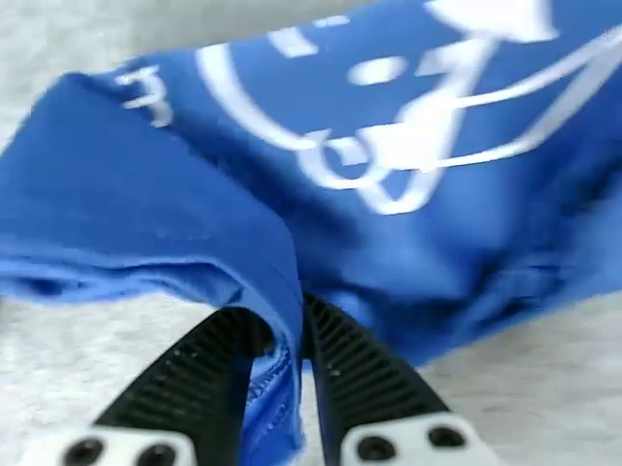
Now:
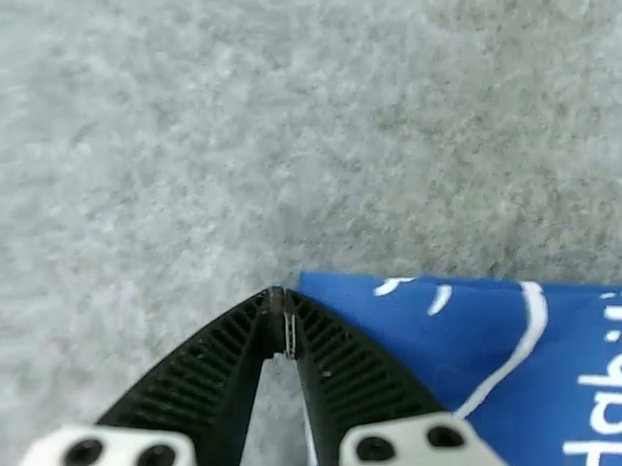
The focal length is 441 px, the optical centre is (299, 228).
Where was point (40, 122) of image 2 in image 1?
out of view
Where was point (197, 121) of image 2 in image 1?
out of view
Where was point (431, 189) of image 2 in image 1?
out of view
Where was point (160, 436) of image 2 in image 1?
on the gripper
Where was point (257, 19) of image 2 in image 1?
out of view
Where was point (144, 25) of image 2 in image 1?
out of view
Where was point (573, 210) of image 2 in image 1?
out of view
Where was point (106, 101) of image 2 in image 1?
out of view
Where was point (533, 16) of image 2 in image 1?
out of view
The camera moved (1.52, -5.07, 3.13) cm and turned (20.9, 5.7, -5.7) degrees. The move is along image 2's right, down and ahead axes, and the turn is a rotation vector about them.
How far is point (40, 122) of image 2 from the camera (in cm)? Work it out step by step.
Match in image 1: out of view, so can't triangulate
Depth ≈ 11.7 cm
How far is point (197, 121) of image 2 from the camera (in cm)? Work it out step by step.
Match in image 1: out of view, so can't triangulate
Depth ≈ 12.0 cm
